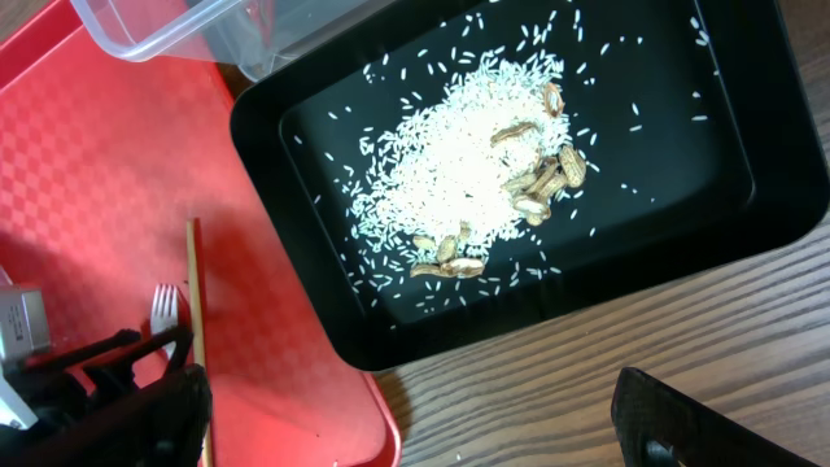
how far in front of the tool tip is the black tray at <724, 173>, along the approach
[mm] 154 millimetres more.
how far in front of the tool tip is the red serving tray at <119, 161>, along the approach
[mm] 234 millimetres more.
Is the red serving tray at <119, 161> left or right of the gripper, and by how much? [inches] Maybe 8.7 inches to the left.
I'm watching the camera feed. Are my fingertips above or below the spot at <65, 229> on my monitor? The fingertips appear below the spot at <65, 229> in the 2D image.
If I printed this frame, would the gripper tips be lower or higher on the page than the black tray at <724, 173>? The gripper tips are lower in the frame.
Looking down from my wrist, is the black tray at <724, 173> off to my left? No.
